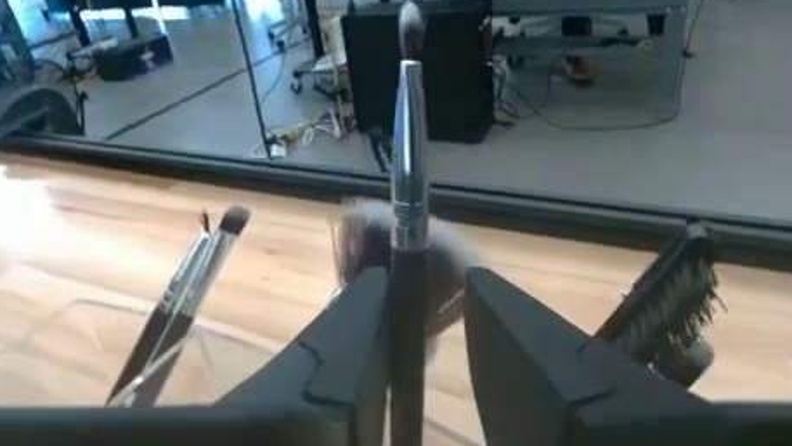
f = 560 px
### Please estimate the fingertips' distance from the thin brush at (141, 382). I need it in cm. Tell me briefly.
The gap from the gripper tips to the thin brush at (141, 382) is around 11.2 cm.

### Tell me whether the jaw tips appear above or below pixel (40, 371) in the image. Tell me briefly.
The jaw tips appear above pixel (40, 371) in the image.

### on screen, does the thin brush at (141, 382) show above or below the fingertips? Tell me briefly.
The thin brush at (141, 382) appears below the fingertips in the image.

